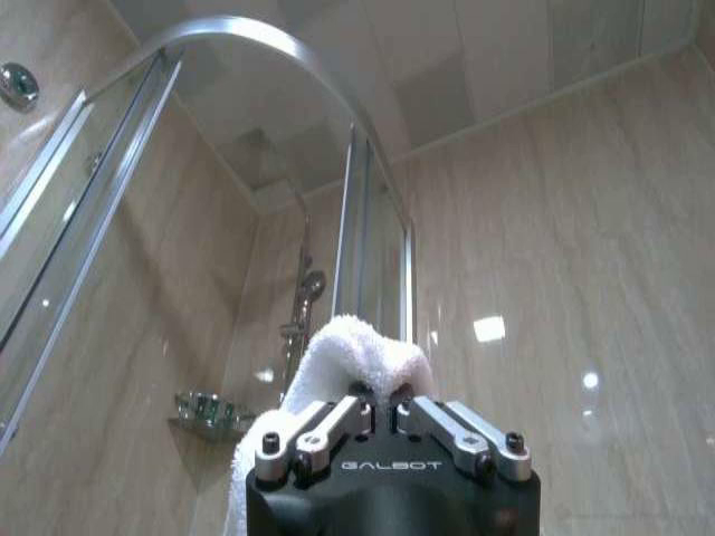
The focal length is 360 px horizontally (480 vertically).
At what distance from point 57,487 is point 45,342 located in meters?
0.53

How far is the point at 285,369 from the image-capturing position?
55.63 inches

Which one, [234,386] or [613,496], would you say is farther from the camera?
[234,386]

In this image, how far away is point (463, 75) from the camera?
1.39 m

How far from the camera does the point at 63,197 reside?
3.473ft

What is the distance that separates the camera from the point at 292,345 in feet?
4.67

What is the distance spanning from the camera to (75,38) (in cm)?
121.1

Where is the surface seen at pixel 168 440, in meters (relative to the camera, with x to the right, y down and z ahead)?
(-0.676, 0.439, 1.253)

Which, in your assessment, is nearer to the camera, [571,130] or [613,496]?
[613,496]

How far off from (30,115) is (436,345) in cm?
132.5

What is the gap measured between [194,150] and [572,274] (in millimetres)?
1533

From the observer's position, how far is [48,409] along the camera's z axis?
96.9 centimetres

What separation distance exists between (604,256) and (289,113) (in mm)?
1228

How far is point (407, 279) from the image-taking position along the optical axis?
1289 mm

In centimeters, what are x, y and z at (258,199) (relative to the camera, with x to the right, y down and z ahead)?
(-52.9, -28.4, 185.8)

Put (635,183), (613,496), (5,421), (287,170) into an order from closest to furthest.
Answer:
(5,421)
(613,496)
(635,183)
(287,170)

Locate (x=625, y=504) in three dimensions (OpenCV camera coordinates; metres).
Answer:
(0.591, 0.390, 0.806)

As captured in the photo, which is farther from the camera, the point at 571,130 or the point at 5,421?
the point at 571,130

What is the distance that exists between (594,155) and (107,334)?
1.67 m

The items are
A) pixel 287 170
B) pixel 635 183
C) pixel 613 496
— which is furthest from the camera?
pixel 287 170

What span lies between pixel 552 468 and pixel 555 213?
0.62m

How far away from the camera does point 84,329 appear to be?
1082mm

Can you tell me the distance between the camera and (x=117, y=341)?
1.17 meters
